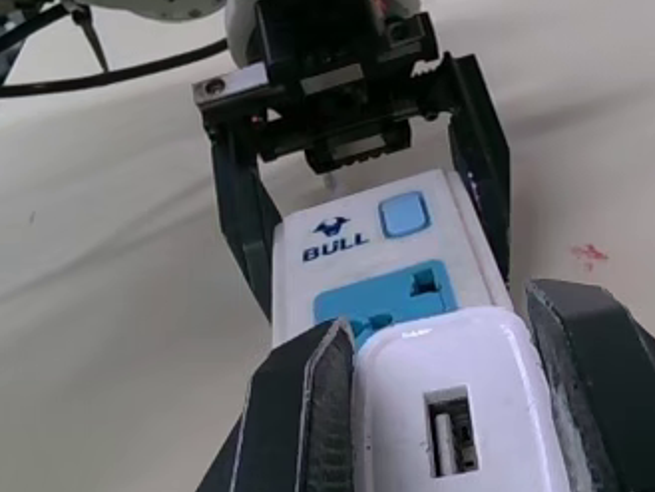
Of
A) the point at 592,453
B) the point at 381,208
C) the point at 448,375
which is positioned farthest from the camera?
the point at 381,208

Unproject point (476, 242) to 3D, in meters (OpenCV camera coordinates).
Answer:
(0.036, -0.001, 0.190)

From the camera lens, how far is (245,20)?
0.25 meters

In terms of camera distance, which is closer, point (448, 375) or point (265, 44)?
point (448, 375)

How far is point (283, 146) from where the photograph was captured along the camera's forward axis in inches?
9.76

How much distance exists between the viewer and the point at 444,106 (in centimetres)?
24.3

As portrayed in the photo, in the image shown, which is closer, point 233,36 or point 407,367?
point 407,367

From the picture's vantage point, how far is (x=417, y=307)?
0.17m

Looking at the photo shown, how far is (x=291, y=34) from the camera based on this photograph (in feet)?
0.77

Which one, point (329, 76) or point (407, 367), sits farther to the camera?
point (329, 76)

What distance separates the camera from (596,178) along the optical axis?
25.4 cm

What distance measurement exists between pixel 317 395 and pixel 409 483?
0.01 metres

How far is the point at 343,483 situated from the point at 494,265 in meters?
0.11

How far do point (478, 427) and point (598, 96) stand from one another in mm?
242

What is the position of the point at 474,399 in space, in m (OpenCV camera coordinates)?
(0.017, 0.018, 0.089)

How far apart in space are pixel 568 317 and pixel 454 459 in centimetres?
2.0

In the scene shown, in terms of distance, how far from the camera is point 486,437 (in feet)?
0.28

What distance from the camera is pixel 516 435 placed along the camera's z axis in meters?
0.08

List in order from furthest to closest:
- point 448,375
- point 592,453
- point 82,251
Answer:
1. point 82,251
2. point 448,375
3. point 592,453

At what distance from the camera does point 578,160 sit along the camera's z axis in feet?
0.87

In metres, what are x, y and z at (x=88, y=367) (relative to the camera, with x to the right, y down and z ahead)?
(-0.079, 0.040, 0.262)

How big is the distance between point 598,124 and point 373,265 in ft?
0.45

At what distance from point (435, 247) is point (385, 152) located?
0.08 m
